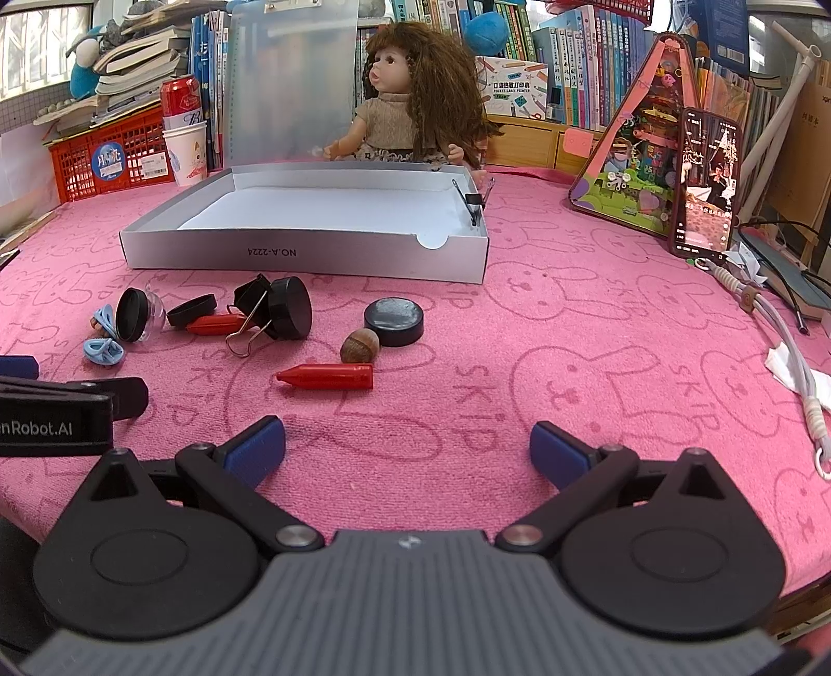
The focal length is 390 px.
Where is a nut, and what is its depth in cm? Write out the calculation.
Location: (360, 345)
Edge pixels: (342, 345), (379, 345)
Apparent size = 379 - 342 = 37 px
Actual size ≈ 1.9 cm
Depth = focal length · actual size / apparent size = 390 · 1.9 / 37 = 20.0 cm
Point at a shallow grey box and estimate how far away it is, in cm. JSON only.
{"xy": [307, 255], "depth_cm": 25.9}
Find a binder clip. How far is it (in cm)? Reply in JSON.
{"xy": [471, 202], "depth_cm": 31.4}
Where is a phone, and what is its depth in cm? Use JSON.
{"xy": [704, 187], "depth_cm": 30.6}
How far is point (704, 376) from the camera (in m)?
0.193
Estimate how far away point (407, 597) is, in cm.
4.3
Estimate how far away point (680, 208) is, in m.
0.327
